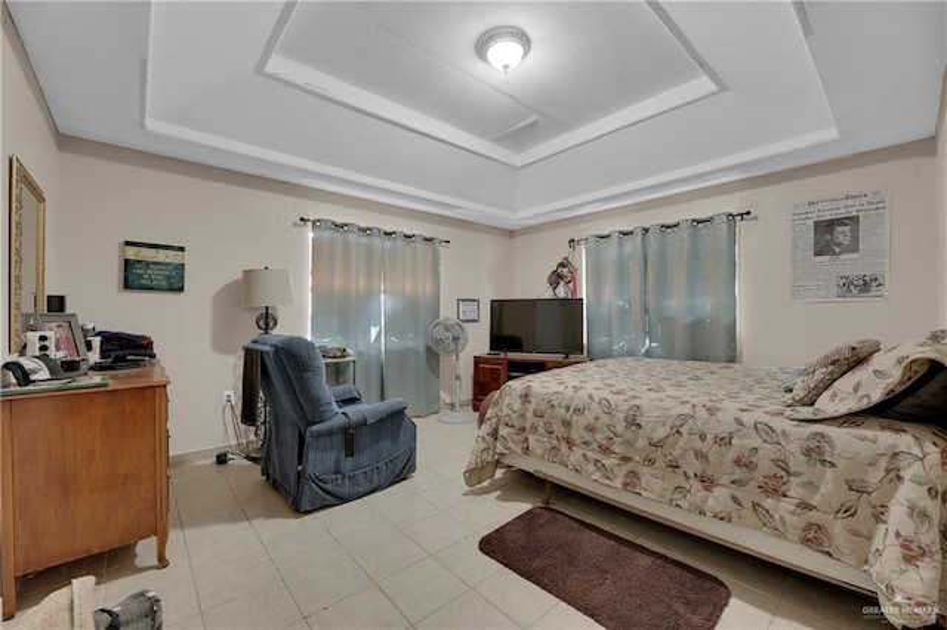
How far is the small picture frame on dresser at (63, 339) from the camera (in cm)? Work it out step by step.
Edge pixels: (32, 325), (81, 325)
Physical span ≈ 23.1 cm
Span in the image = 81 - 32 = 49 px
Focal length ≈ 420 px
Distance = focal length * physical span / span in the image = 420 * 23.1 / 49 = 198.0 cm
